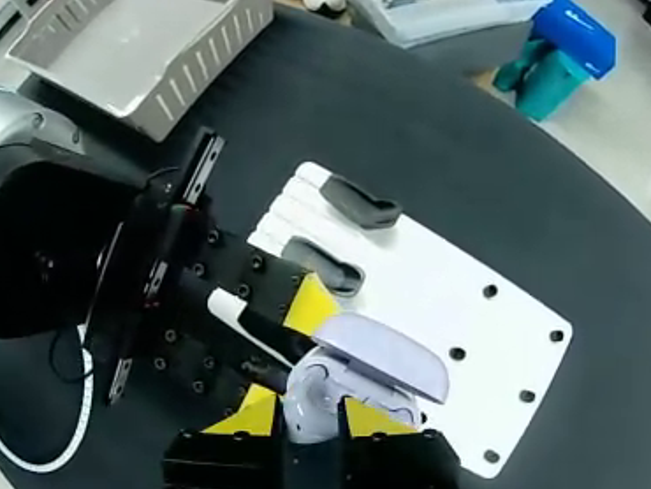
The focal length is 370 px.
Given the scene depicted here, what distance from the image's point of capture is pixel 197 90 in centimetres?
36.0

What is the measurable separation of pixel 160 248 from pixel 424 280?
0.733 ft

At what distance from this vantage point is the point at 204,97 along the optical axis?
14.56 inches

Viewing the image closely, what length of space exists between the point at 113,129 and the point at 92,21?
0.269m

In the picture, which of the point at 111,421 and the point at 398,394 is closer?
the point at 398,394

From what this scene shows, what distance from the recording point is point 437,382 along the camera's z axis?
4.02 inches

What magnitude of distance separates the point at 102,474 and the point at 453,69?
31.35 inches

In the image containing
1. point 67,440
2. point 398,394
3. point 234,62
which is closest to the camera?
point 398,394

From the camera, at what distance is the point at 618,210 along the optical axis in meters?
0.322

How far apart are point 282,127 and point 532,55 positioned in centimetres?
115.8

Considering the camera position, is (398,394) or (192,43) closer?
(398,394)

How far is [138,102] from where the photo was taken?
0.921 feet

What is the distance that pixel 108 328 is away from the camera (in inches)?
5.41

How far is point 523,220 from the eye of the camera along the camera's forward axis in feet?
1.054

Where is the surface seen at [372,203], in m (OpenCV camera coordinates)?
(0.037, -0.033, 0.292)

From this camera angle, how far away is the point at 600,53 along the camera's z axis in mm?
818

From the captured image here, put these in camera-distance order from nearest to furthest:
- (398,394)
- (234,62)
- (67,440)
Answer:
(398,394)
(67,440)
(234,62)

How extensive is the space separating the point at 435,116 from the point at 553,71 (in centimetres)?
98.9

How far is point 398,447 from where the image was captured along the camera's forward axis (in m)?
0.080

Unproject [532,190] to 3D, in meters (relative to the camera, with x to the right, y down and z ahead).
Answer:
(0.207, -0.055, 0.329)

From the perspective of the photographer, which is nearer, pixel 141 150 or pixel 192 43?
pixel 192 43

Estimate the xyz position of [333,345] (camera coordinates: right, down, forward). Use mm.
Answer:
(2, 30, 107)

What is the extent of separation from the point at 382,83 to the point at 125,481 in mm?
483
